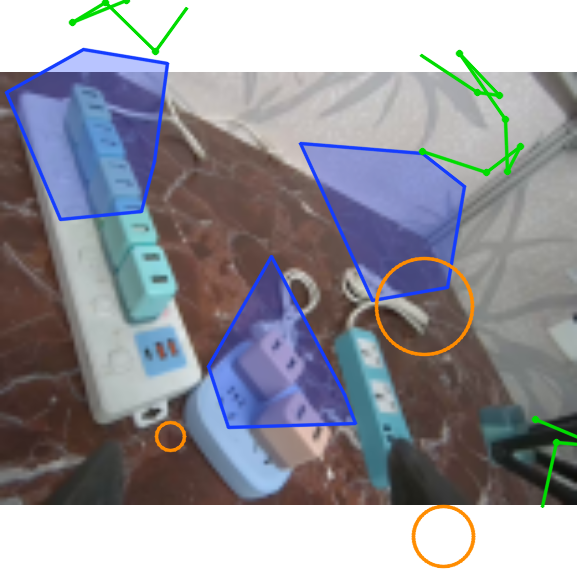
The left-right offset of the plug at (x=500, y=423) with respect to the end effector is 0.228 m right.
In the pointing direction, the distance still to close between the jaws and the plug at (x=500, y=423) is 0.154 m.
